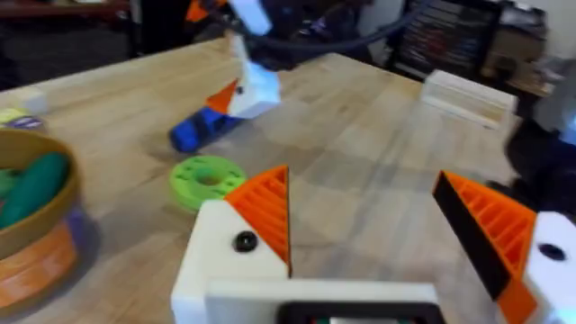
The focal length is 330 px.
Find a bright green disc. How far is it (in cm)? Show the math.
Location: (207, 176)
Edge pixels: (175, 192), (236, 164)
Span in pixels = √((236 - 175)² + (192 - 164)²) = 67 px
Real span ≈ 8.8 cm
Depth = focal length × real span / span in pixels = 330 × 8.8 / 67 = 43.3 cm
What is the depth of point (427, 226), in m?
0.43
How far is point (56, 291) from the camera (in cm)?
28.3
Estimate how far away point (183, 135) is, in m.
0.46
